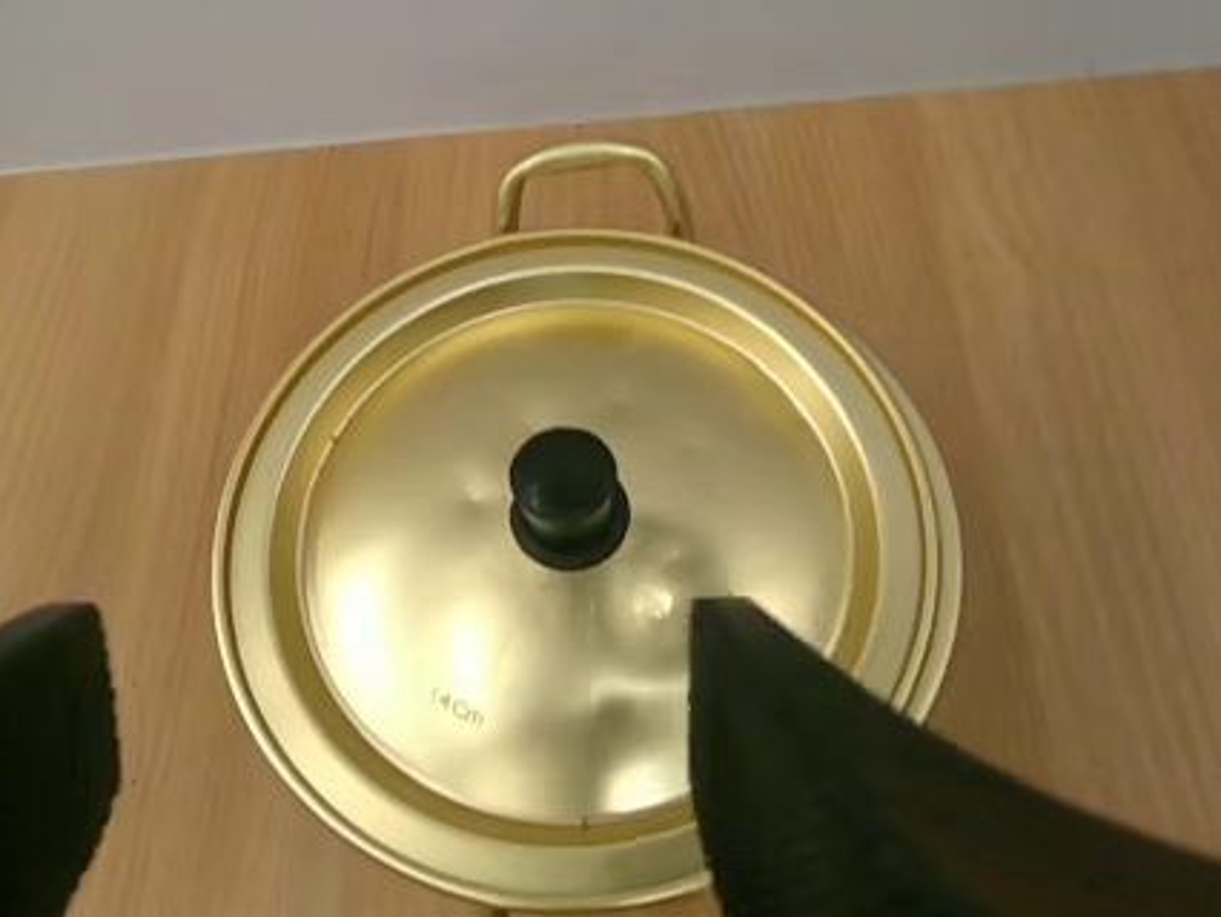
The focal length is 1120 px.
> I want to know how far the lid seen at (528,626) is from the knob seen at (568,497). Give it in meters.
Just about 0.031 m.
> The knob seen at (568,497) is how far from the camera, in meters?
I'd estimate 0.243 m.
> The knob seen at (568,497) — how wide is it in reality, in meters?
roughly 0.025 m
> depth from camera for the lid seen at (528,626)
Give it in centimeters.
Somewhere near 24.9 cm.
